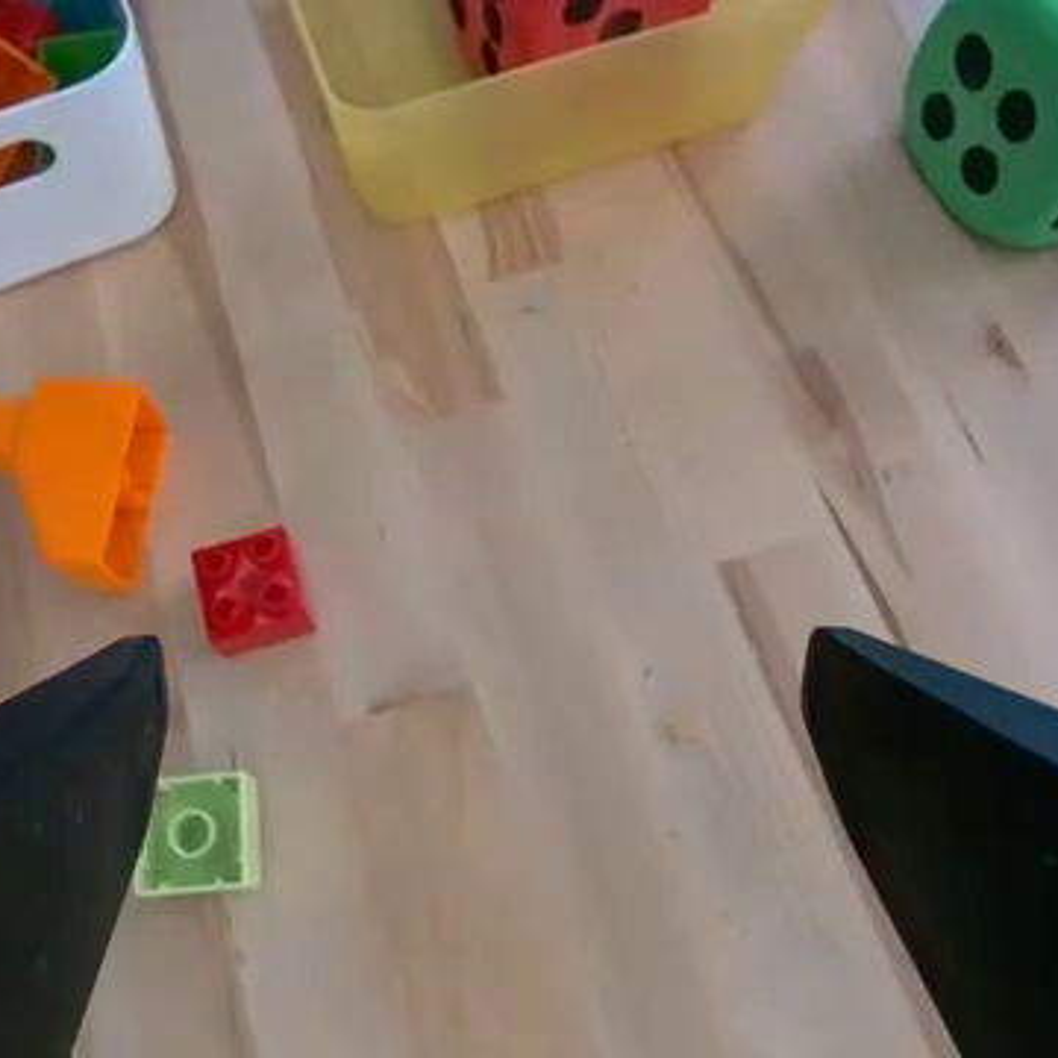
Tapping the orange block located at (74, 439) on its left edge sends it which way, away from the centre or toward the centre of the image? Return JSON.
=> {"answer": "toward the centre"}
Would the orange block located at (74, 439) sit on the left once the photo is rotated through 180 degrees? Return JSON.
=> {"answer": "no"}
